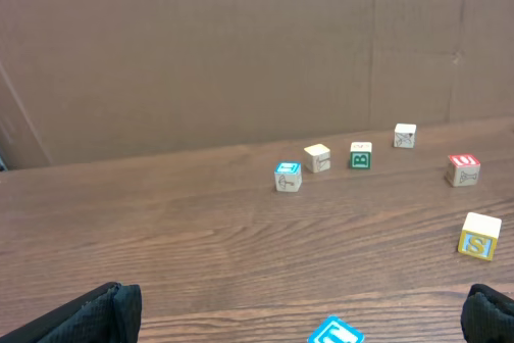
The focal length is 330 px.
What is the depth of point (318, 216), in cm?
40.7
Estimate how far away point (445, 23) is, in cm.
54.0
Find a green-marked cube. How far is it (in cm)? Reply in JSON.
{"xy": [360, 147], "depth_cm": 49.4}
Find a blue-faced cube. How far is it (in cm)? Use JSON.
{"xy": [335, 341], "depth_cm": 22.8}
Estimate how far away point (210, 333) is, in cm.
28.0
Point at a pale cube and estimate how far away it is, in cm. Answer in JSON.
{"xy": [464, 166], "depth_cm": 41.8}
